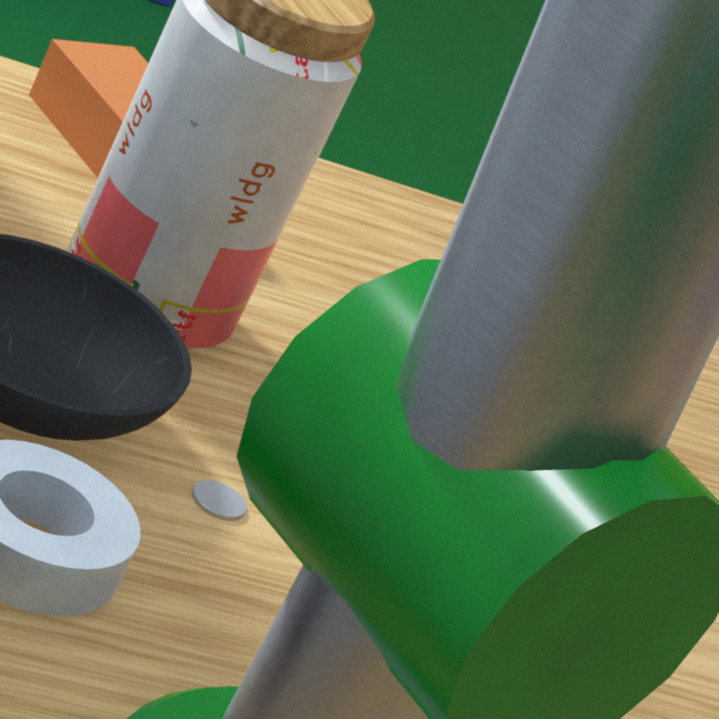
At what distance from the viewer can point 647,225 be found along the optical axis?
0.604m

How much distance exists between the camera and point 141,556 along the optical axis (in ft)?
2.888

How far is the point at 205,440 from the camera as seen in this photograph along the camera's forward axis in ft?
3.141

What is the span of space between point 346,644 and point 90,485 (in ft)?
0.655

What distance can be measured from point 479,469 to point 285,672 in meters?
0.090

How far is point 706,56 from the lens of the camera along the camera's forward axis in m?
0.581

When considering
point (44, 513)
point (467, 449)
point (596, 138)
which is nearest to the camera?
point (596, 138)

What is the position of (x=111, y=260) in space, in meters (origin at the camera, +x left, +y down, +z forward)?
(0.090, -0.036, 0.979)

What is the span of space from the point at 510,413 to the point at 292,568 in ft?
0.943

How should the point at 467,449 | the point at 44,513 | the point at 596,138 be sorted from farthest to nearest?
the point at 44,513 → the point at 467,449 → the point at 596,138

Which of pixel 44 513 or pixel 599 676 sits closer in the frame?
pixel 599 676

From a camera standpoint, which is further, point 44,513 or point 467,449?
point 44,513

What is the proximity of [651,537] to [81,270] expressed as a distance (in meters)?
0.361

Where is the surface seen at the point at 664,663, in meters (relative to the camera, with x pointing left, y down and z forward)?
(-0.078, 0.078, 0.695)

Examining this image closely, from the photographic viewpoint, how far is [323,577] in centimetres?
68.8

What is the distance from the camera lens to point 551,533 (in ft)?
2.075

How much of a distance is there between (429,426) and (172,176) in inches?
12.86

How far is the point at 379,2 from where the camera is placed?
335.6cm

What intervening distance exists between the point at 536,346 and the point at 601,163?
0.164 ft

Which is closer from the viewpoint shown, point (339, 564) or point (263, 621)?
point (339, 564)

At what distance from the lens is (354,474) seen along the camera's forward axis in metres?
0.665

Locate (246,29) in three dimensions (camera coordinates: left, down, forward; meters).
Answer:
(0.039, -0.114, 0.932)

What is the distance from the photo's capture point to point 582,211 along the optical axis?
607 mm
